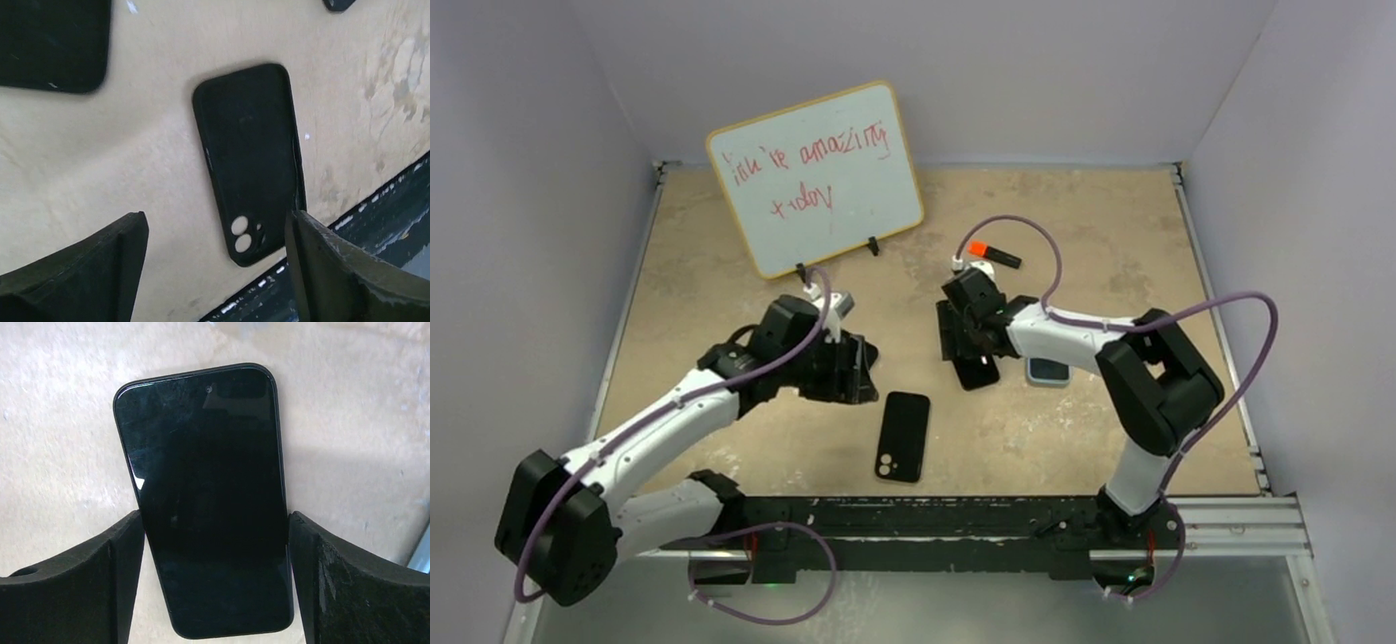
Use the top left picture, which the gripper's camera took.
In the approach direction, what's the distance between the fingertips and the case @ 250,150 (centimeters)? 9.6 centimeters
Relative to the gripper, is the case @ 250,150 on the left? no
